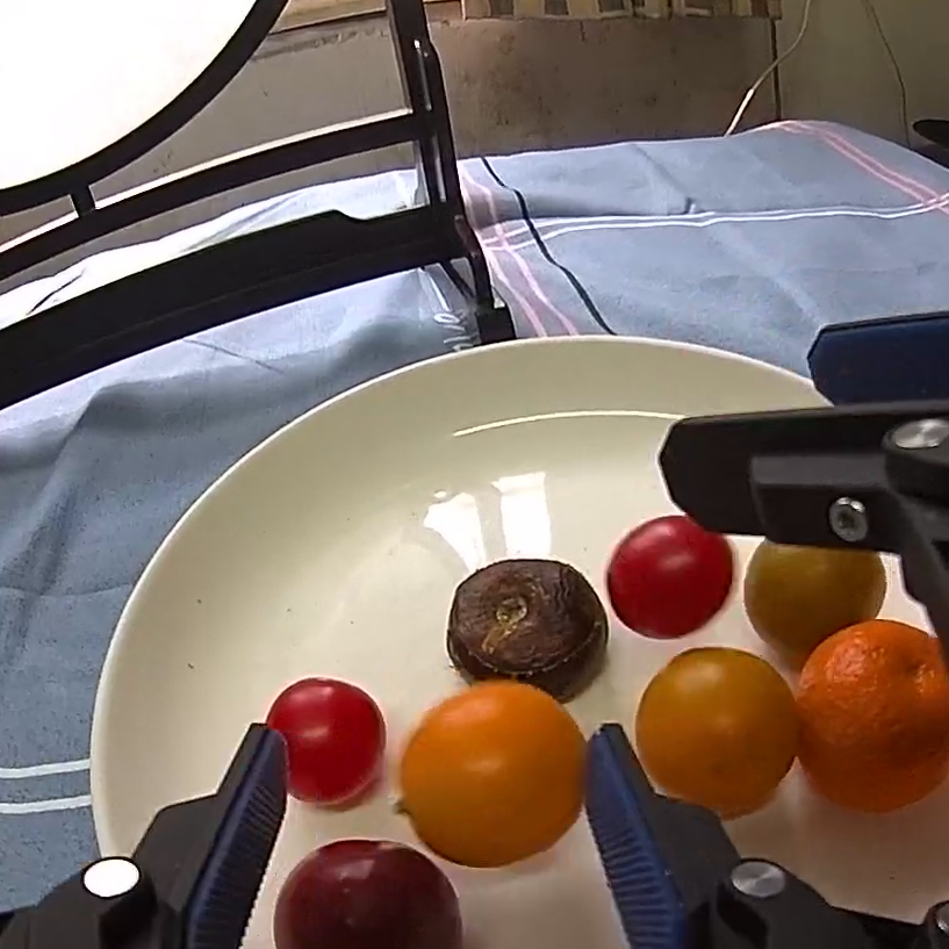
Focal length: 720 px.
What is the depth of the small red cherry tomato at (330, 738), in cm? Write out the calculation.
True size ~ 3.1 cm
Edges: (309, 678), (352, 798)
Size in pixels = sqrt((352 - 309)**2 + (798 - 678)**2) = 127 px
Depth = focal length * true size / size in pixels = 720 * 3.1 / 127 = 17.6 cm
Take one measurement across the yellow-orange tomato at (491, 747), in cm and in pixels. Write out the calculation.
True size ~ 3.8 cm
Edges: (491, 681), (491, 867)
Size in pixels = 867 - 681 = 186 px
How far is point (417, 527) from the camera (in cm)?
23.6
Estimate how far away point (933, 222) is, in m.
0.364
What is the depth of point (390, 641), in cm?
20.7
